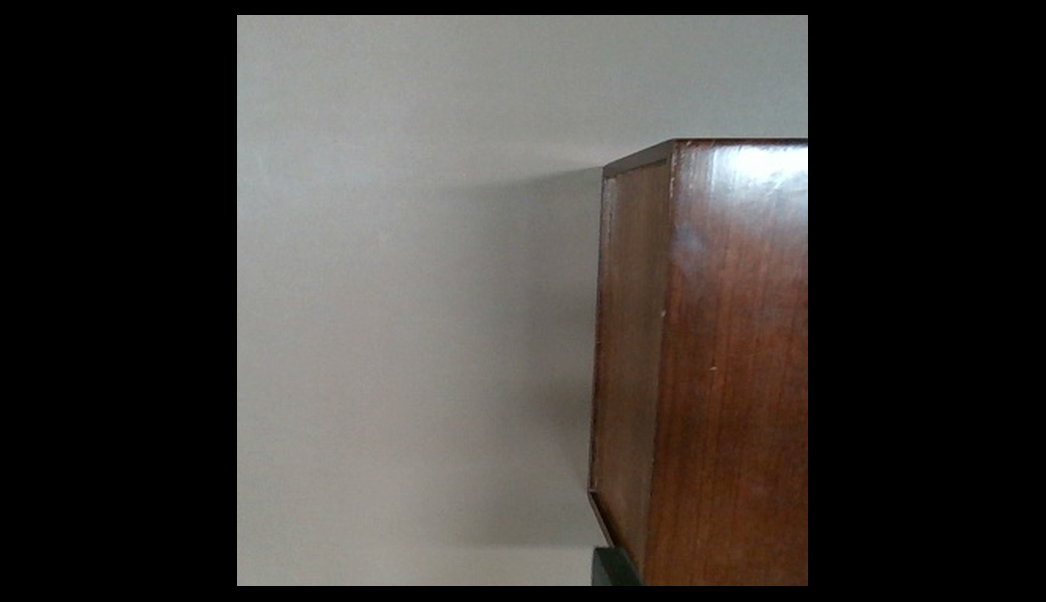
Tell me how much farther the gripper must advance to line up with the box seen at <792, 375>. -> 255 mm
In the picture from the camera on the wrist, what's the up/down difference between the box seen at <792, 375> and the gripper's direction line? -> up by 21 mm
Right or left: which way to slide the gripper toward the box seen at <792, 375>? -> right
